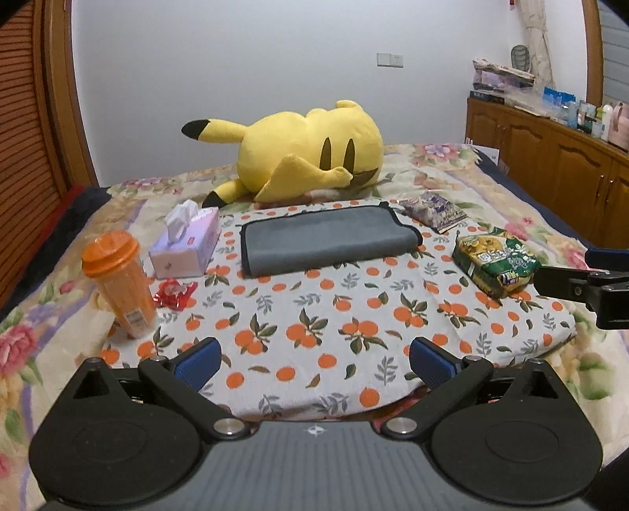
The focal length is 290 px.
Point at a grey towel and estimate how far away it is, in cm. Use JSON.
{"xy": [324, 240], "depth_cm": 48.1}
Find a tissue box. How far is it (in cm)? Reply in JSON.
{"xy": [187, 244], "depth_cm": 42.0}
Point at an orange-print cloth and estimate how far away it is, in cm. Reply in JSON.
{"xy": [315, 315], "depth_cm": 37.0}
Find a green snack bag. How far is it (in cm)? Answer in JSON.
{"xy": [493, 261], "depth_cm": 38.2}
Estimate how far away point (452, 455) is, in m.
0.046
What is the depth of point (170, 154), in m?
1.516
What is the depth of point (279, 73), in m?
1.359
